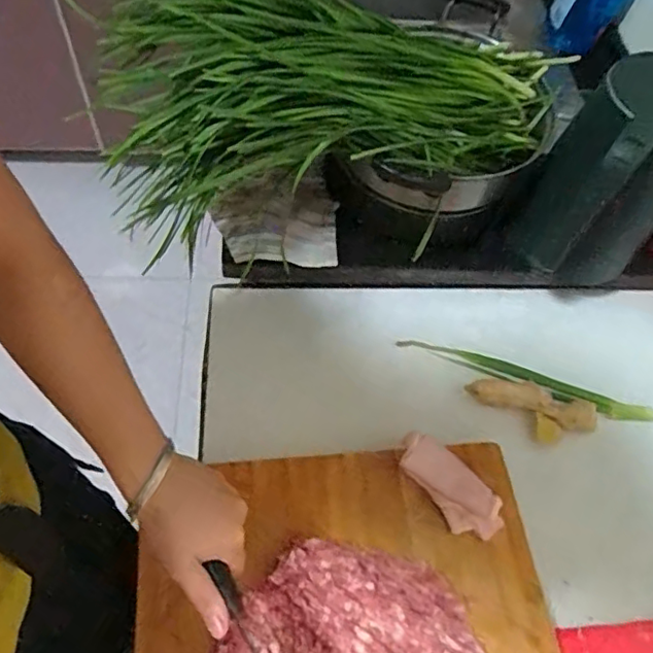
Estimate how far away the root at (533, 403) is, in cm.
65.2
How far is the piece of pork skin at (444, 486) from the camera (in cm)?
59.0
